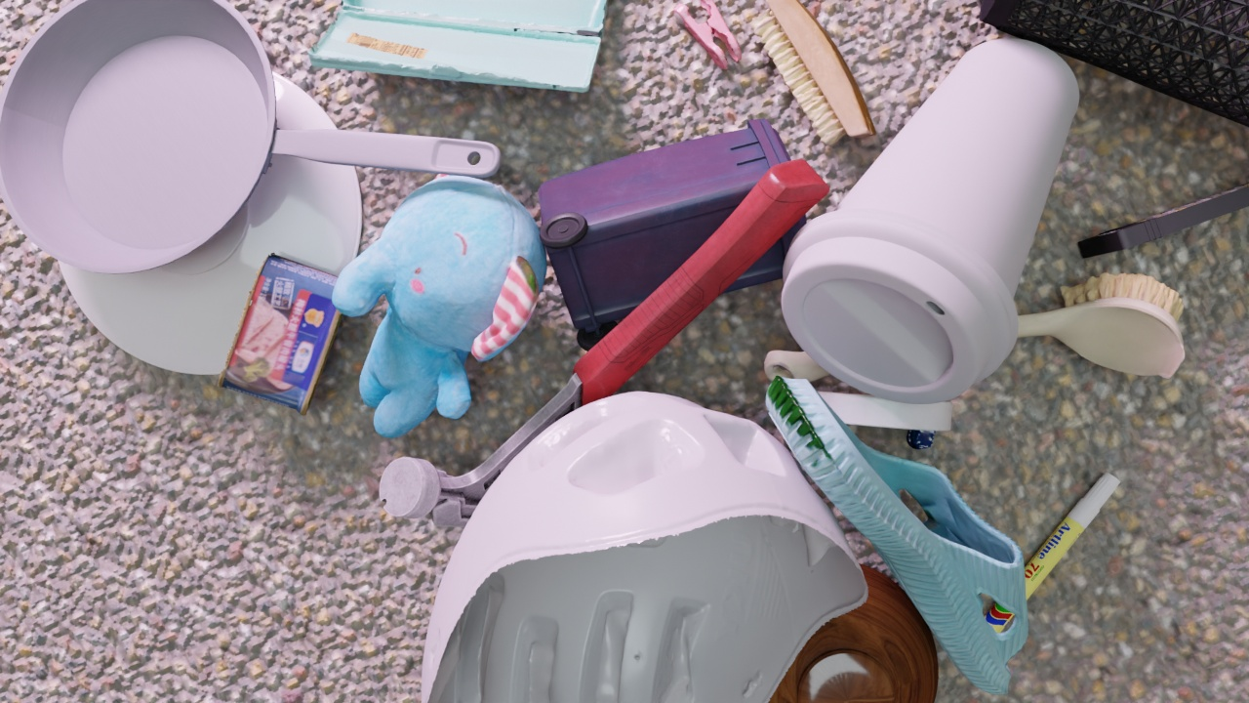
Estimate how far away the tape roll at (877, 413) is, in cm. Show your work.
Opposite edges: (818, 394), (952, 406)
True size across the line of sight ≈ 8.7 cm
Size in pixels = sqrt((952 - 818)^2 + (406 - 394)^2) = 135 px
Focal length ≈ 900 px
Distance from the camera = focal length * true size / size in pixels = 900 * 8.7 / 135 = 58.0 cm
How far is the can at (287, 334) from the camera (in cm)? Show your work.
Opposite edges: (312, 267), (263, 399)
True size across the line of sight ≈ 9.6 cm
Size in pixels = sqrt((312 - 263)^2 + (399 - 267)^2) = 141 px
Distance from the camera = focal length * true size / size in pixels = 900 * 9.6 / 141 = 61.3 cm
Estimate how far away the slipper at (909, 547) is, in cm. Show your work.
Opposite edges: (774, 378), (1009, 681)
True size across the line of sight ≈ 22.6 cm
Size in pixels = sqrt((1009 - 774)^2 + (681 - 378)^2) = 383 px
Distance from the camera = focal length * true size / size in pixels = 900 * 22.6 / 383 = 53.1 cm
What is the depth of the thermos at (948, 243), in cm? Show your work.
Opposite edges: (1074, 75), (812, 359)
True size across the line of sight ≈ 23.0 cm
Size in pixels = sqrt((1074 - 812)^2 + (359 - 75)^2) = 386 px
Distance from the camera = focal length * true size / size in pixels = 900 * 23.0 / 386 = 53.6 cm
